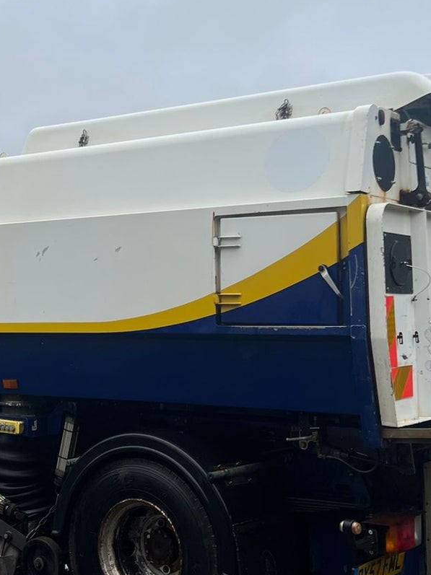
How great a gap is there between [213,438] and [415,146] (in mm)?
1789

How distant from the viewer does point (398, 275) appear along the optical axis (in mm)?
4514

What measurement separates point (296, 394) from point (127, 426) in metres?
1.21

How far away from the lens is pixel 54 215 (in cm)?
537

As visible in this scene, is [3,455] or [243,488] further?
[3,455]

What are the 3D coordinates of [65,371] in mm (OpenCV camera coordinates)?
(-824, 463, 5331)

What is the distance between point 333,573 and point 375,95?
2386 mm

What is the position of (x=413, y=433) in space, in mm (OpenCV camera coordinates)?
(829, 619, 4328)

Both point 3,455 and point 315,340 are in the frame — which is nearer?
point 315,340

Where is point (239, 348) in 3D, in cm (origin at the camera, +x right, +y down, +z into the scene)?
(11, 29, 471)

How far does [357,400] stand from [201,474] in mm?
870

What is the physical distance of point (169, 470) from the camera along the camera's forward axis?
195 inches

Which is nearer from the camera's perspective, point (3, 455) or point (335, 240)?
point (335, 240)

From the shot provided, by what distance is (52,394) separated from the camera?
541 cm

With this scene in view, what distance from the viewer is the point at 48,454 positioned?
5.91m

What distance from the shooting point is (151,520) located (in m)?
5.19

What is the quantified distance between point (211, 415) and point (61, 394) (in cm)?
89

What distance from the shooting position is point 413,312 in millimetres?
4632

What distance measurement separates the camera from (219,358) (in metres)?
4.77

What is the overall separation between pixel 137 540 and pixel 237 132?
2.21 m

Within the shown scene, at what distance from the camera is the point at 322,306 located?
174 inches
